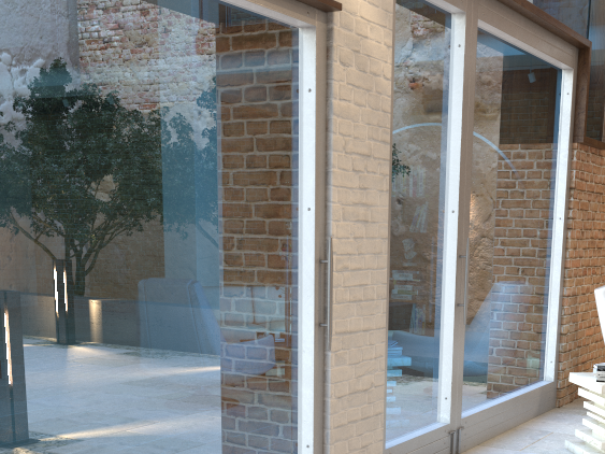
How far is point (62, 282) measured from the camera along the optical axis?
3.13m

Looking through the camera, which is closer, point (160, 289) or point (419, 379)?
point (160, 289)

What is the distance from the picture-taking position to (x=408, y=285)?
17.0ft

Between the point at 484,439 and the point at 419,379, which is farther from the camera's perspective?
the point at 484,439

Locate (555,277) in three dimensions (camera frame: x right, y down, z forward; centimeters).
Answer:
(196, 37, 724)

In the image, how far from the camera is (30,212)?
3034 millimetres

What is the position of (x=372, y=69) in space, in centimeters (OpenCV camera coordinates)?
(33, -71, 460)

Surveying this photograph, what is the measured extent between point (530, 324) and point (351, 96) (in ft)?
10.2

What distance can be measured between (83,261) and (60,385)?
413 millimetres

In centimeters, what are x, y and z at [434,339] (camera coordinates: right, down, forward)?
(77, 65, 548)

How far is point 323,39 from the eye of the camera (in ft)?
14.2

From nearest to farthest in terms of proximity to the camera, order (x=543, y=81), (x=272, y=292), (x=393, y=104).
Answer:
(x=272, y=292) < (x=393, y=104) < (x=543, y=81)

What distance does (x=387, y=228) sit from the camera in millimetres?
4754

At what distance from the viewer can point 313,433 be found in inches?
168

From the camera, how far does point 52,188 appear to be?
3.11 meters

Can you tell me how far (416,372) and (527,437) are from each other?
4.58 feet

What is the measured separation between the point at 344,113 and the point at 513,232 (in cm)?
249

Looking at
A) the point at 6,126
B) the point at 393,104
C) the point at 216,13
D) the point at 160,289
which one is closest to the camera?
the point at 6,126

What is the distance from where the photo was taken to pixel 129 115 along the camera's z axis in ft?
11.2

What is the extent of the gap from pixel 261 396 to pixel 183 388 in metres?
0.52

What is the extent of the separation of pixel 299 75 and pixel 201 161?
77cm

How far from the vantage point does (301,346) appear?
14.1 ft

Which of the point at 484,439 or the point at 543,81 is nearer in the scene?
the point at 484,439
